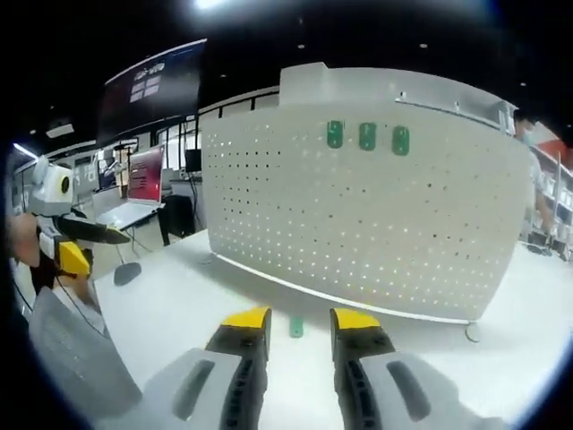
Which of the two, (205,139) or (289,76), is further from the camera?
(289,76)

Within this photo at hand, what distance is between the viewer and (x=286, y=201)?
34.9 centimetres

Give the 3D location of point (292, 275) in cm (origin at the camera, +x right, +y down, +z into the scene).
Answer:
(-1.2, 11.9, 39.6)

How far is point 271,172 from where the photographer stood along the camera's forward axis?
0.345 metres

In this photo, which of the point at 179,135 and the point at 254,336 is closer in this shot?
the point at 254,336

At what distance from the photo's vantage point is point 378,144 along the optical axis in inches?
9.82

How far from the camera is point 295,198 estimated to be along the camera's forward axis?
33.8 centimetres

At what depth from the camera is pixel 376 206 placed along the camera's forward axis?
0.913 ft

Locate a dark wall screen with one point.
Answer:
(152, 90)

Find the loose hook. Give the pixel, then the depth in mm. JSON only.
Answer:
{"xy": [296, 327], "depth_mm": 292}

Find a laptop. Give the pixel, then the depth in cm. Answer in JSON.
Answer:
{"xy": [135, 193], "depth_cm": 63.2}

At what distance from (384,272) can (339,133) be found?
24.5 centimetres

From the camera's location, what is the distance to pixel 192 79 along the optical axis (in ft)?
1.456

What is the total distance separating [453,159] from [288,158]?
275mm

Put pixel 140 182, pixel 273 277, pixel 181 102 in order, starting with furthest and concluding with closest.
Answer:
pixel 140 182 > pixel 181 102 > pixel 273 277

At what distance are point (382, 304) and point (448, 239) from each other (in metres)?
0.175

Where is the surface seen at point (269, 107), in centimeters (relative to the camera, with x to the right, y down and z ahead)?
(-5.2, -20.9, 30.8)

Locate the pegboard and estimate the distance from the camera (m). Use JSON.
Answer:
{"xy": [358, 215], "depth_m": 0.296}

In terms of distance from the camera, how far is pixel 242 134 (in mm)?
351

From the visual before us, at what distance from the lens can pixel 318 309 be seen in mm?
341

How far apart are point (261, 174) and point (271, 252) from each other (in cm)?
16.5
